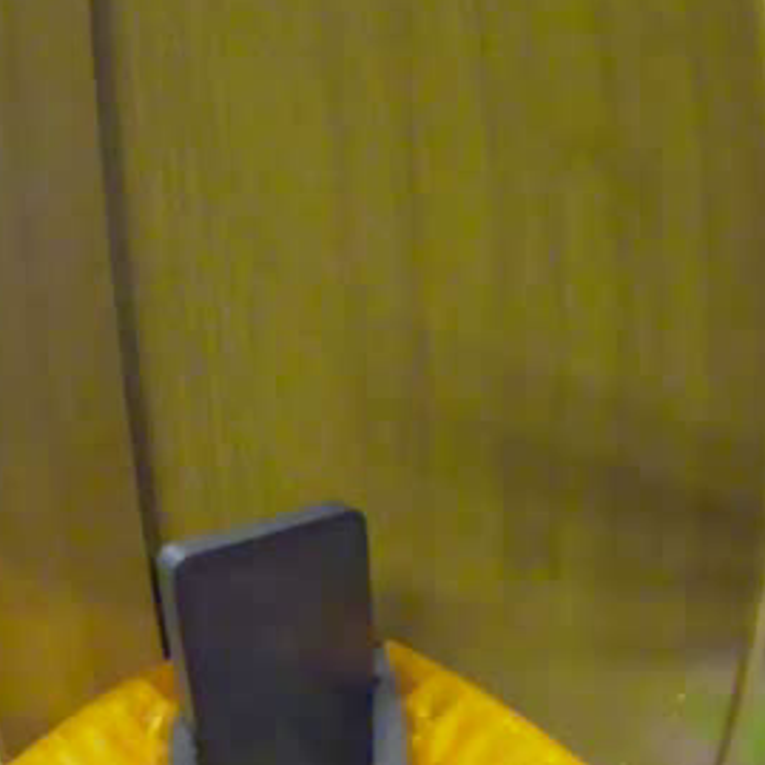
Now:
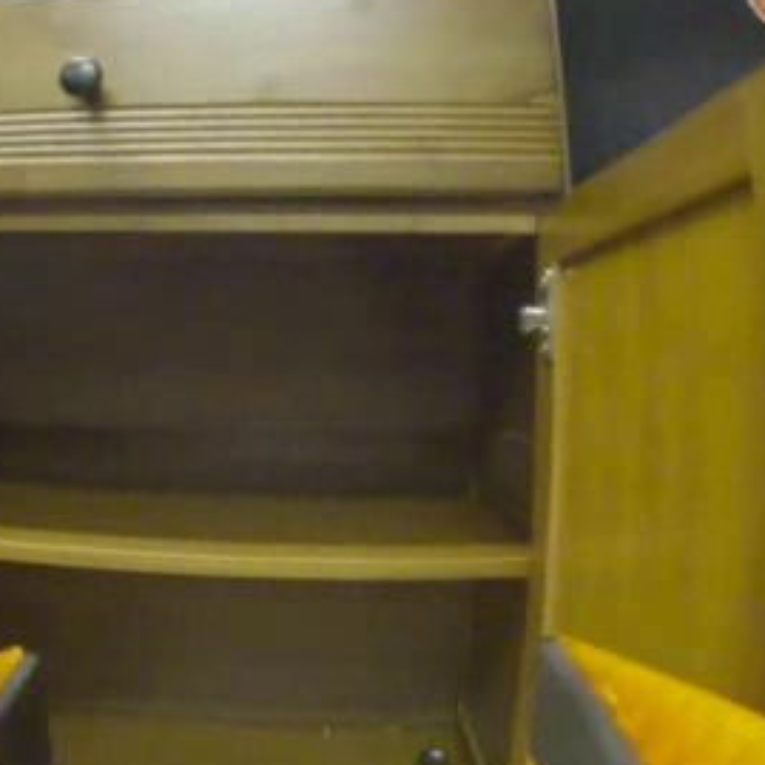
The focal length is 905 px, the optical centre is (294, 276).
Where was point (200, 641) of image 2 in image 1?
hidden
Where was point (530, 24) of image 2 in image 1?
out of view
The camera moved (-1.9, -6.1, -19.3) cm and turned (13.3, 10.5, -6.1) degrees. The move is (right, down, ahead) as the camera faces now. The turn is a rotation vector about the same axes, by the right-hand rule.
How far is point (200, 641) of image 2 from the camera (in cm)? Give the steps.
Match in image 1: hidden, so can't triangulate
Estimated depth ≈ 81.5 cm
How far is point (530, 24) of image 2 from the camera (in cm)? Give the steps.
Match in image 1: out of view, so can't triangulate
Estimated depth ≈ 52.1 cm
